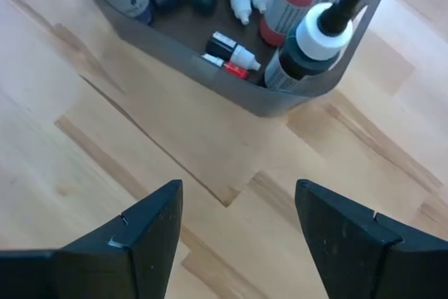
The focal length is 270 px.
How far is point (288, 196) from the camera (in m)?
0.230
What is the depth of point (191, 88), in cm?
24.0
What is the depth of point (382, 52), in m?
0.260
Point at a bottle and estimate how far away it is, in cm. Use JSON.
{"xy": [222, 46], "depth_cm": 23.1}
